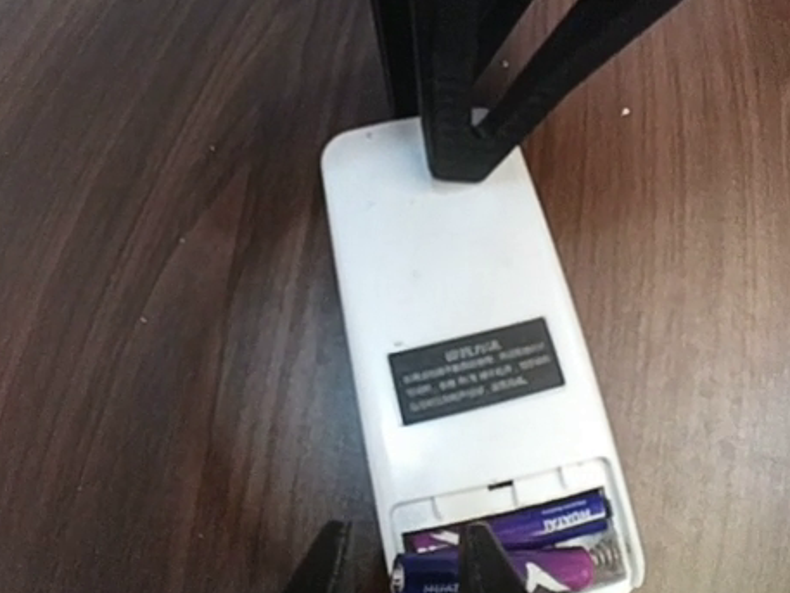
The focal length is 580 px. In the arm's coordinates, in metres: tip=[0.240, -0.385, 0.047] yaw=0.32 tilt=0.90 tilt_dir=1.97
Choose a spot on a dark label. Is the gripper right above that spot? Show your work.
Dark label: at (498, 365)
Going straight down, the gripper lands at: (415, 543)
Error right in the image ≈ 0.019 m
Error up in the image ≈ 0.038 m
Image right, in the arm's axes = (cos(yaw), sin(yaw)) = (cos(0.32), sin(0.32)) = (0.949, 0.315)
Image up, in the arm's axes = (-sin(yaw), cos(yaw)) = (-0.315, 0.949)
Move = error right × image right + error up × image up = 0.019 × (0.949, 0.315) + 0.038 × (-0.315, 0.949) = (0.006, 0.042) m
New position = tip + move = (0.240, -0.385) + (0.006, 0.042) = (0.246, -0.343) m
Length of the move = √(0.006² + 0.042²) = 0.042 m
Lined up (within 0.02 m)? 0.042 ≥ 0.02, so no
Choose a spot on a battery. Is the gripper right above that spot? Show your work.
Battery: at (552, 522)
Going straight down, the gripper lands at: (415, 543)
Error right in the image ≈ 0.029 m
Error up in the image ≈ 0.003 m
Image right, in the arm's axes = (cos(yaw), sin(yaw)) = (cos(0.32), sin(0.32)) = (0.949, 0.315)
Image up, in the arm's axes = (-sin(yaw), cos(yaw)) = (-0.315, 0.949)
Move = error right × image right + error up × image up = 0.029 × (0.949, 0.315) + 0.003 × (-0.315, 0.949) = (0.027, 0.012) m
New position = tip + move = (0.240, -0.385) + (0.027, 0.012) = (0.267, -0.373) m
Length of the move = √(0.027² + 0.012²) = 0.030 m
Lined up (within 0.02 m)? 0.030 ≥ 0.02, so no
